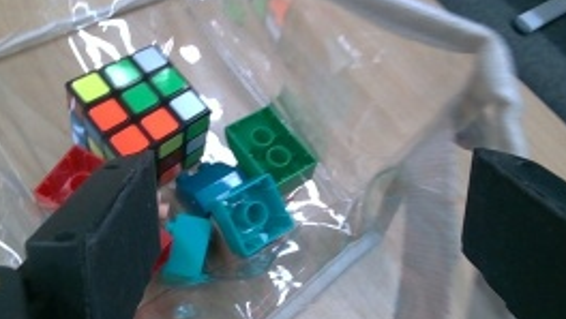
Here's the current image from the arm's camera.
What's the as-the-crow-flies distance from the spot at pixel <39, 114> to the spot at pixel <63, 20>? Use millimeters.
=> 76 mm
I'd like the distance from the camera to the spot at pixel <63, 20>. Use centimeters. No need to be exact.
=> 31 cm
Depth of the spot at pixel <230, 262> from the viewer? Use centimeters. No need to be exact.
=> 27 cm
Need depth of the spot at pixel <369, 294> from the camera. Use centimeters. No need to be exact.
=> 28 cm
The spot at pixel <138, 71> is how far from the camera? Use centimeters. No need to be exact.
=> 25 cm
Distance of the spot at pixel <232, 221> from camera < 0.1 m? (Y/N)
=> N
